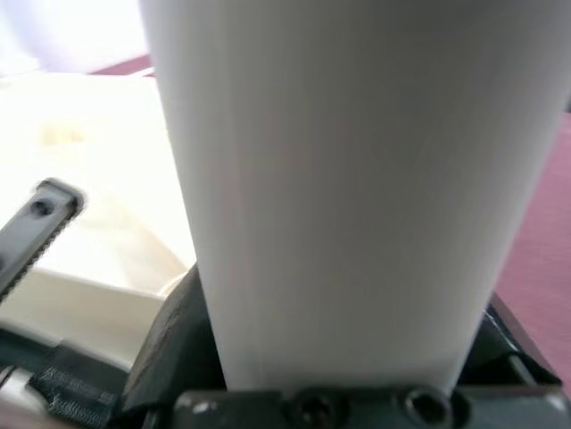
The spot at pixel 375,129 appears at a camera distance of 4.6 centimeters.
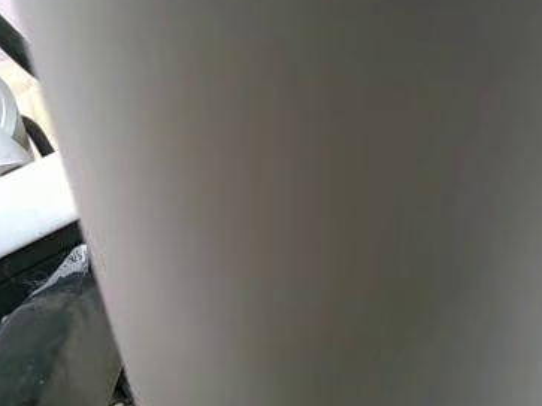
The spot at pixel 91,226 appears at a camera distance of 6.1 centimeters.
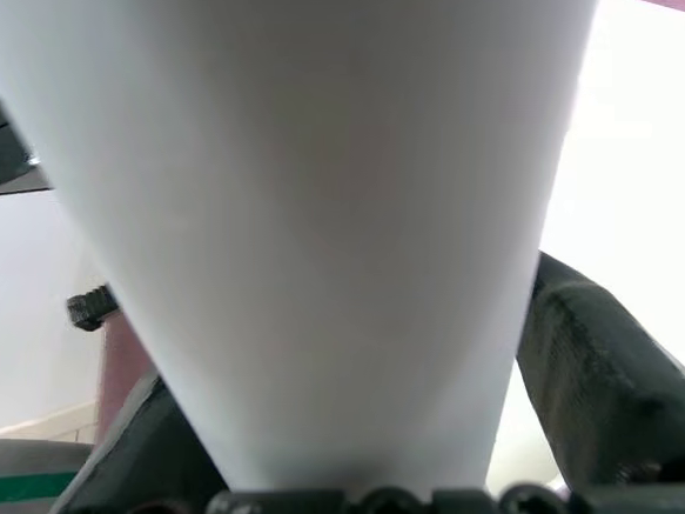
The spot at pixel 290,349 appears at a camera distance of 6.1 centimeters.
